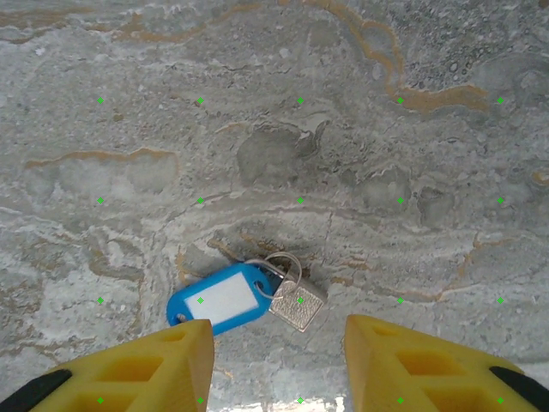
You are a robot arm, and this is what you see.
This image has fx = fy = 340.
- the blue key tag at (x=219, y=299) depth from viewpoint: 5.0 inches.
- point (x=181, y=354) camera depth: 2.8 inches.
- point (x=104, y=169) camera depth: 5.3 inches.
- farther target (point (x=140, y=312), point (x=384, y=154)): Point (x=140, y=312).
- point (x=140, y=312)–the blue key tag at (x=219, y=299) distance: 1.6 inches.
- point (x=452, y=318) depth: 4.8 inches.
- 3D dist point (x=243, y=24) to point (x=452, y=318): 5.1 inches.
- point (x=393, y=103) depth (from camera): 4.5 inches.
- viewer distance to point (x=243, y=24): 4.7 inches.
